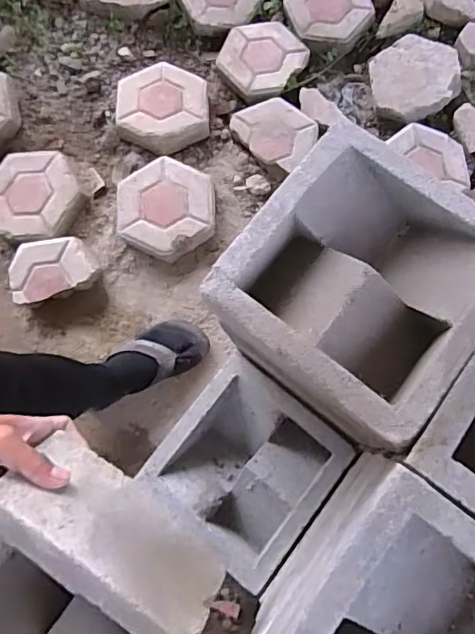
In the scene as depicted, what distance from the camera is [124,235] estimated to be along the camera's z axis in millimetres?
1127

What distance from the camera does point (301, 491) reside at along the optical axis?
2.205 feet

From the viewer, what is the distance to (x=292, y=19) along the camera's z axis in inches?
47.48

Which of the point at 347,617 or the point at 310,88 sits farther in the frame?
the point at 310,88

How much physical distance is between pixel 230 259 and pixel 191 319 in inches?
28.01

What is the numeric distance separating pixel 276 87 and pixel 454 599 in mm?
1070

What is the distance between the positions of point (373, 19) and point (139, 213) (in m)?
0.744

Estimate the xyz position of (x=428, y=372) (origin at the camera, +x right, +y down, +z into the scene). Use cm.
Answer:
(14.3, 4.0, 39.2)

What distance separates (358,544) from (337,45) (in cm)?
116.9

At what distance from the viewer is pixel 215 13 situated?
1232mm

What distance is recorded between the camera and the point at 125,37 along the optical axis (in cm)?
123.8

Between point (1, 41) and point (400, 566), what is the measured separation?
134.6 cm

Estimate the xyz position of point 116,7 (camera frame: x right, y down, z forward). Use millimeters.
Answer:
(-286, -731, 1207)

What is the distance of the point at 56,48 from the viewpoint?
1244mm

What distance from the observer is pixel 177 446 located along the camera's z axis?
70.5 cm

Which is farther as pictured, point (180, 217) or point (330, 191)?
point (180, 217)

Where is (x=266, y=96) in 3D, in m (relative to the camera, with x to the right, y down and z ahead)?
(0.065, -0.510, 1.173)

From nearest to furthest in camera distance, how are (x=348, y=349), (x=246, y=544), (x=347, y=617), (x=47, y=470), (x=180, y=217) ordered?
(x=347, y=617) < (x=348, y=349) < (x=47, y=470) < (x=246, y=544) < (x=180, y=217)

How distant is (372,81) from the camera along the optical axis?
118.4cm

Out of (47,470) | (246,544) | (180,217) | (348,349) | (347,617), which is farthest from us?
(180,217)

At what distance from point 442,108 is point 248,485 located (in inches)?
37.73

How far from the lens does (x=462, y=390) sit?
0.386 meters

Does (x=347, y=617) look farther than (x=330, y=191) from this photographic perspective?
No
